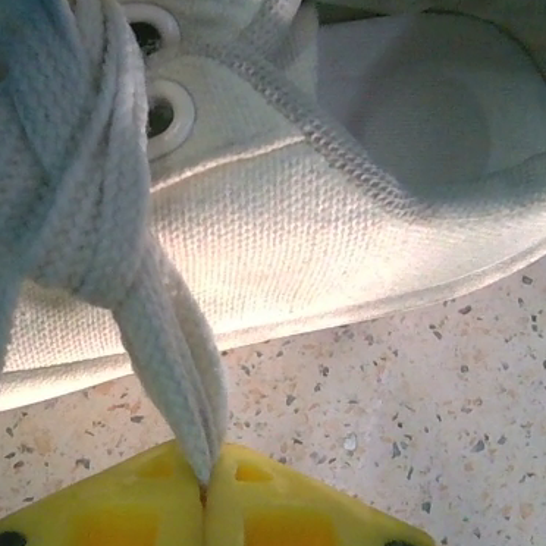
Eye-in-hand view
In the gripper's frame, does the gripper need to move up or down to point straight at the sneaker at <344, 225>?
Up
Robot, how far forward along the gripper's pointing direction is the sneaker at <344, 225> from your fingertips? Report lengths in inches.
0.4 inches
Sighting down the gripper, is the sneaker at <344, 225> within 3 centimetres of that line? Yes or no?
No
